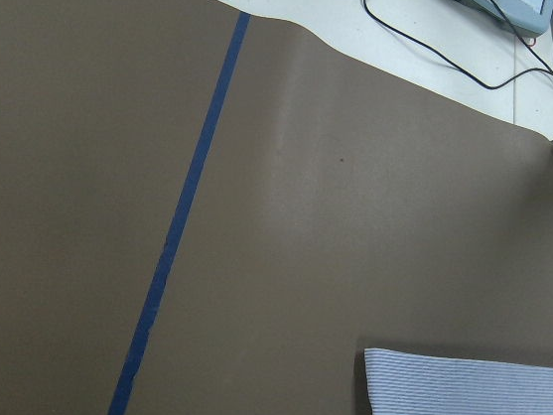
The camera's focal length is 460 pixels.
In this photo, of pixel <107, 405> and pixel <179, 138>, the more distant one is pixel <179, 138>.
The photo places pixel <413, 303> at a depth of three hundred eighty-nine millimetres.
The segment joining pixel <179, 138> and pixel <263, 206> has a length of eighty-seven millimetres.
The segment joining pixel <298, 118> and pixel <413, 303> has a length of one hundred ninety millimetres.
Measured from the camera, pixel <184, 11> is four hundred nineteen millimetres away.
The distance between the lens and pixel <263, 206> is three hundred seventy-seven millimetres.
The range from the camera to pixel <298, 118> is four hundred seventeen millimetres.
